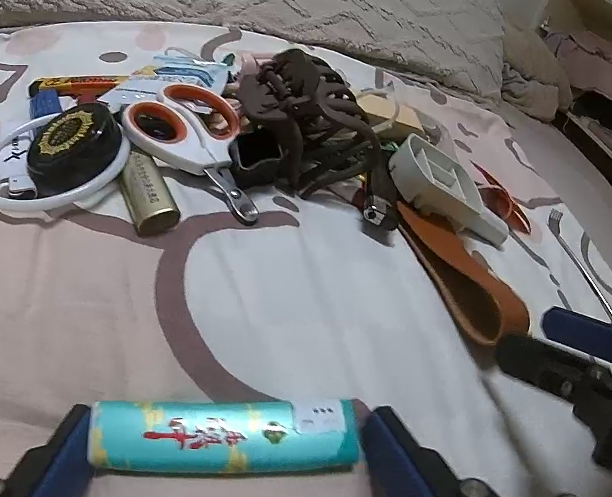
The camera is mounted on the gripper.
Q1. Am I right that point 258,24 is closer to the camera than point 38,147, or not? Answer yes or no.
A1. No

Q2. Compare the depth of point 300,77 and point 166,239. Which is farther?
A2. point 300,77

Q3. camera to point 246,297 distance pls
Measure in centimeters.
A3. 13.7

